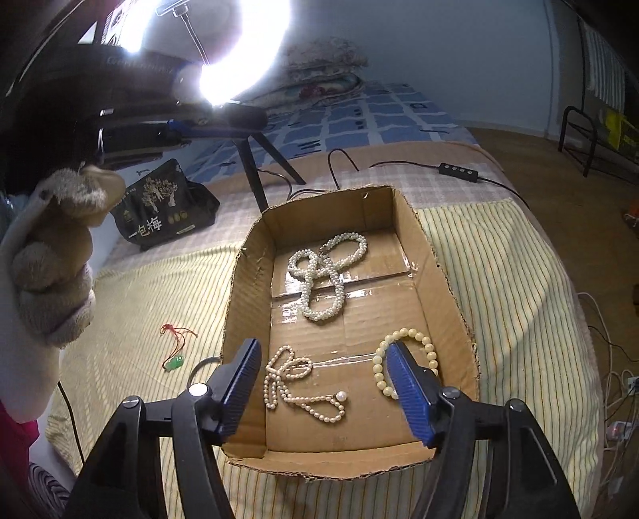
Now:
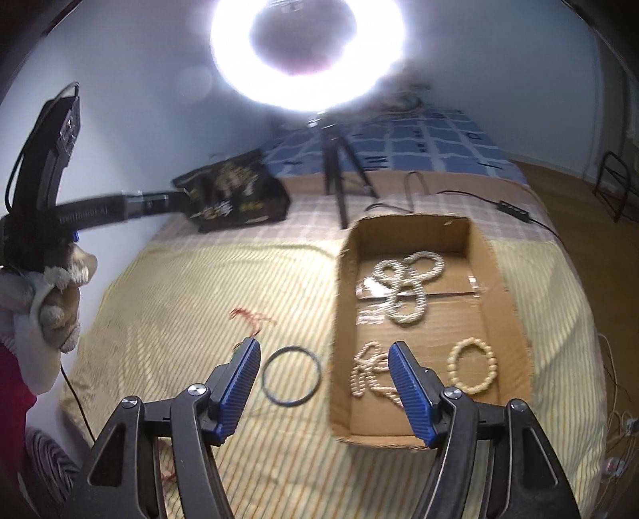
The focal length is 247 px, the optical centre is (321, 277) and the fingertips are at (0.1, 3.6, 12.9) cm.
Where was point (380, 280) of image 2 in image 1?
[294, 274]
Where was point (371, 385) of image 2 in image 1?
[283, 396]
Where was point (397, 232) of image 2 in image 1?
[311, 217]
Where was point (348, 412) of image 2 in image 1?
[262, 427]
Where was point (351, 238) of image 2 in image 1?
[255, 234]
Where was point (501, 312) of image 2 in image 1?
[437, 293]
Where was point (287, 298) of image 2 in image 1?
[208, 307]
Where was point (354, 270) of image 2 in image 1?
[265, 268]
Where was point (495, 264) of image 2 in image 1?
[424, 234]
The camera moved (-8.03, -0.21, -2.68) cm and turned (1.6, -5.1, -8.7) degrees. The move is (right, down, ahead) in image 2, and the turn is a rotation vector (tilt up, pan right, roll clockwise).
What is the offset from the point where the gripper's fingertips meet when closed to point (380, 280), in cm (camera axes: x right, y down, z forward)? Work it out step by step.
Match in image 1: (294, 274)
Lens distortion: small
Corrected for the turn = (294, 274) rotated by (-1.6, 5.1, 8.7) degrees = (316, 279)
Shift in x = 316 − 380 = -64 px
Pixels from centre = 316 − 321 = -5 px
Depth = (focal length × move right − pixels from centre × move ahead) / shift = (247 × (-8.03) − (-5) × (-2.68)) / (-64) = (-1983.41 − 13.4) / (-64) = -1996.81 / (-64) = 31.2 cm
Right of the camera ≈ 7.6 cm
Down from the camera ≈ 0.4 cm
Offset = (right, down, depth) − fingertips = (7.6, 0.4, 31.2) − (0.1, 3.6, 12.9) = (7.5, -3.2, 18.3) cm
Between the fingers? no
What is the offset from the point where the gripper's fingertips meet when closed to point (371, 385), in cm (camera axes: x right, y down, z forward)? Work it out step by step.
Match in image 1: (283, 396)
Lens distortion: too large to triangulate
Depth ≈ 22.3 cm
Right of the camera ≈ 4.9 cm
Down from the camera ≈ 10.7 cm
Offset = (right, down, depth) − fingertips = (4.9, 10.7, 22.3) − (0.1, 3.6, 12.9) = (4.8, 7.1, 9.4) cm
Between the fingers? no
